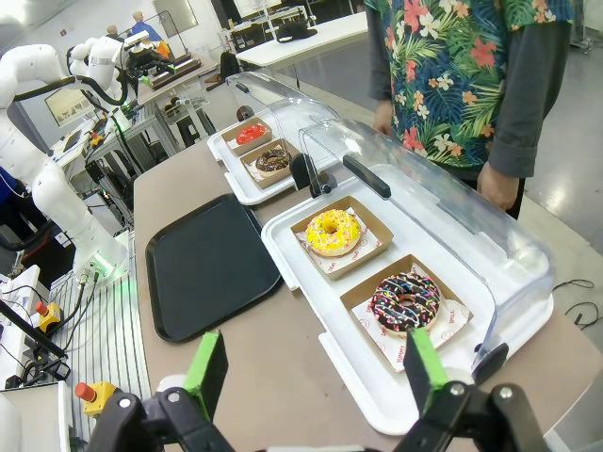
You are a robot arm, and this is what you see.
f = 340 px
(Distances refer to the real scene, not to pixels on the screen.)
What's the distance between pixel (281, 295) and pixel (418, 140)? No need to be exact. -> 42cm.
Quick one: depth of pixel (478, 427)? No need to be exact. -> 10cm.
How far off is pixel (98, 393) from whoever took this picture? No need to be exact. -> 60cm.
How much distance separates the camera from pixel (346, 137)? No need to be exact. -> 52cm.
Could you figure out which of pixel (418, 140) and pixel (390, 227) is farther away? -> Pixel (418, 140).
